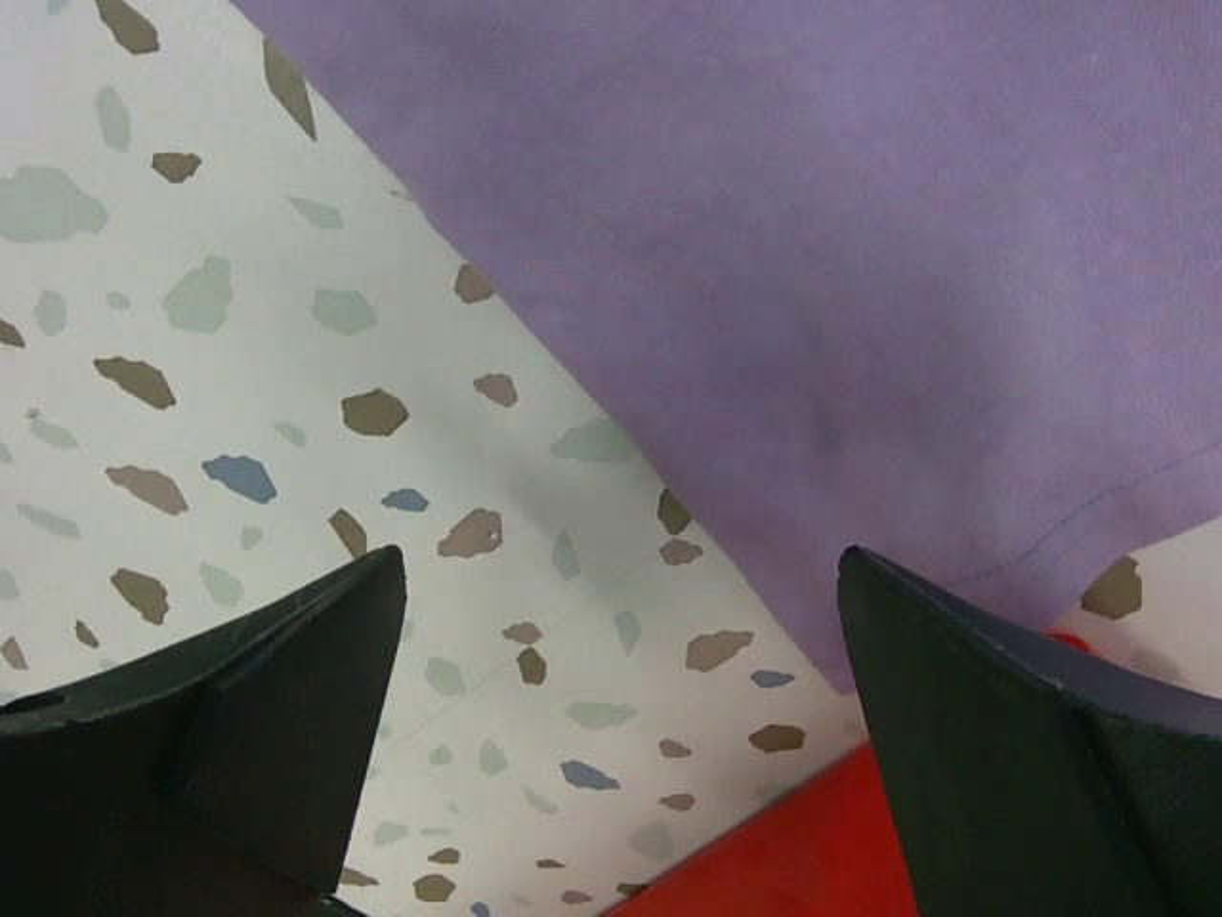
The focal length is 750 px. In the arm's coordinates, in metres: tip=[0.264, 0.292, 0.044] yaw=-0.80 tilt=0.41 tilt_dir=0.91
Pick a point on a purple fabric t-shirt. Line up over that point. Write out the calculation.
Purple fabric t-shirt: at (875, 258)
Where the gripper would land: (629, 480)
Error right in the picture ≈ 0.049 m
Error up in the picture ≈ 0.054 m
Picture right, in the arm's axes = (cos(yaw), sin(yaw)) = (cos(-0.80), sin(-0.80)) = (0.697, -0.717)
Picture up, in the arm's axes = (-sin(yaw), cos(yaw)) = (0.717, 0.697)
Move = error right * picture right + error up * picture up = 0.049 * (0.697, -0.717) + 0.054 * (0.717, 0.697) = (0.073, 0.003) m
New position = tip + move = (0.264, 0.292) + (0.073, 0.003) = (0.337, 0.295) m
Length of the move = sqrt(0.073^2 + 0.003^2) = 0.073 m
Lined up before moving (within 0.02 m)? 0.073 >= 0.02, so no
